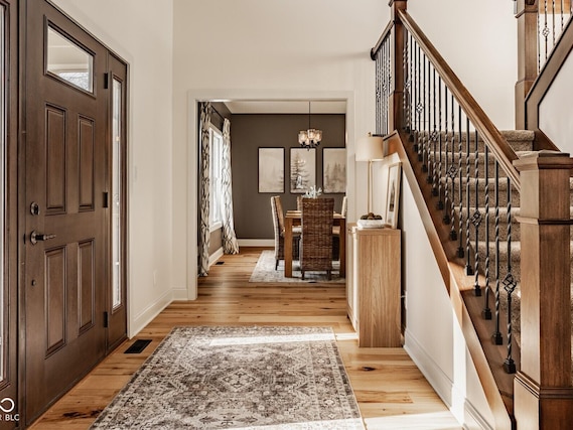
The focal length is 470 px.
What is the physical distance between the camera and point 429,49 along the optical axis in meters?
2.91

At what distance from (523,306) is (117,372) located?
2.39 m

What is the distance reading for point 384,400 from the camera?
2.56 m

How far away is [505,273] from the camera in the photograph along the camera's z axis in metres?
2.55

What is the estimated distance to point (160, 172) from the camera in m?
4.58

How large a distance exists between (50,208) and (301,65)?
127 inches

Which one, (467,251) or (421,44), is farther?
(421,44)

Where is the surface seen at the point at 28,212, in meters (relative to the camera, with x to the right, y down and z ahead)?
(-1.24, -0.01, 2.27)

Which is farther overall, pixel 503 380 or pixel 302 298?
pixel 302 298

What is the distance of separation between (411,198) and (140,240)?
2221mm

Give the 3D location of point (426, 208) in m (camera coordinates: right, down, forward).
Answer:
(0.86, -0.04, 2.89)

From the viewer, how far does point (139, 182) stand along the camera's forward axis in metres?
3.93

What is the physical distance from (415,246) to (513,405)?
153 centimetres

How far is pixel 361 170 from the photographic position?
16.0 feet

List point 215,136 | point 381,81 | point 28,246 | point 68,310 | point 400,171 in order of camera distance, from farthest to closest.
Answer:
point 215,136, point 381,81, point 400,171, point 68,310, point 28,246

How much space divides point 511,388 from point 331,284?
409 centimetres

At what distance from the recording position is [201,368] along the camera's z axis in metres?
3.03

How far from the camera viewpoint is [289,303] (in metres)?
4.90

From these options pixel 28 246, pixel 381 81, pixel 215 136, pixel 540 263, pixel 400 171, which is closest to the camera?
pixel 540 263

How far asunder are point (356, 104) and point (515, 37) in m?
1.77

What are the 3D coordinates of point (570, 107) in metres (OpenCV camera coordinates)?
(1.94, -0.74, 3.21)

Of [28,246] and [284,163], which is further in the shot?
[284,163]

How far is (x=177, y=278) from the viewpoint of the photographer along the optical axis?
504 cm
